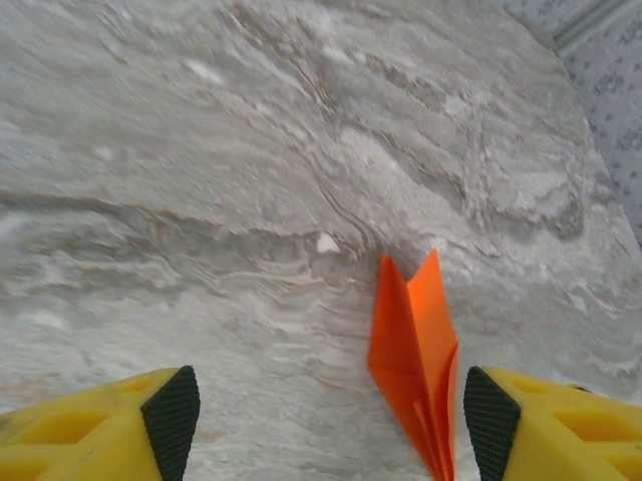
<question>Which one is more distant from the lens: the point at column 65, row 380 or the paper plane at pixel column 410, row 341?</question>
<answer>I think the paper plane at pixel column 410, row 341.</answer>
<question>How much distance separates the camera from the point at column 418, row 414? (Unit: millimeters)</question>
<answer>312 millimeters.</answer>
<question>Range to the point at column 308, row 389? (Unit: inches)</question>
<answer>I'd say 11.4 inches.</answer>
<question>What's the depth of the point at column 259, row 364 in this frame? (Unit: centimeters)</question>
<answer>The point at column 259, row 364 sits about 27.8 centimeters away.</answer>
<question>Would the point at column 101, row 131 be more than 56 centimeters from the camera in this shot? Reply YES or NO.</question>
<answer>NO.</answer>
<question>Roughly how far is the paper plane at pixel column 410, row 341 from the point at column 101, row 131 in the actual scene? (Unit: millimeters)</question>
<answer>The distance is about 283 millimeters.</answer>
